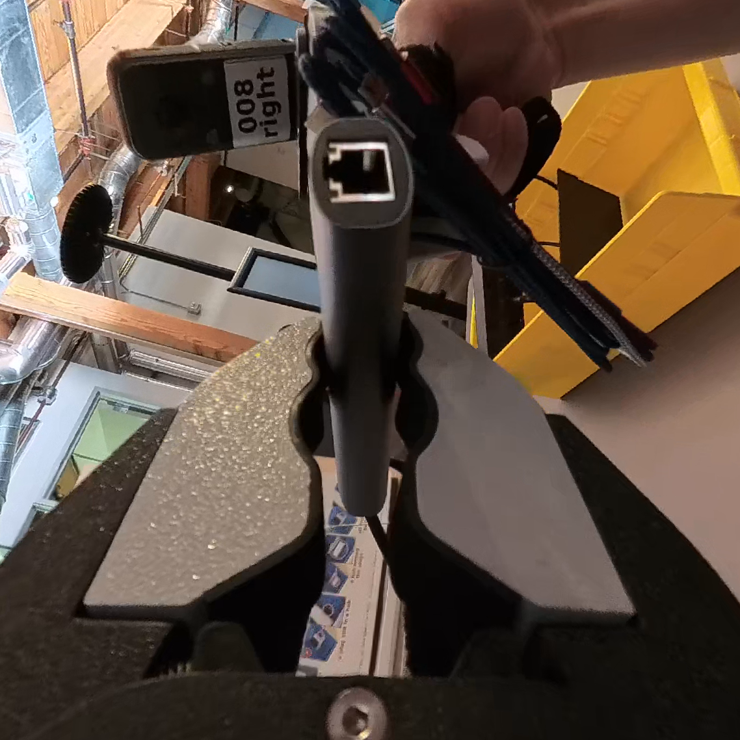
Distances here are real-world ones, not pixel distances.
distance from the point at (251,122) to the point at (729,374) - 35.2 cm
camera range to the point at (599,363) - 16.8 cm
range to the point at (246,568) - 6.8 cm
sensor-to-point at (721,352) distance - 38.1 cm
